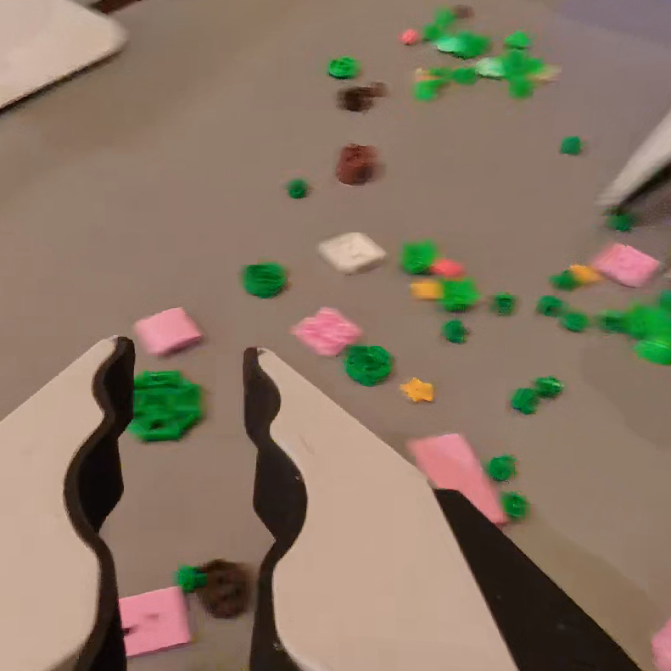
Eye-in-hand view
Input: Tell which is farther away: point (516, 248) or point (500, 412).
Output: Point (516, 248).
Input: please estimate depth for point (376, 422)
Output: 22.9 cm.
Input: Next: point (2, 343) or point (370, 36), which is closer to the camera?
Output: Point (2, 343).
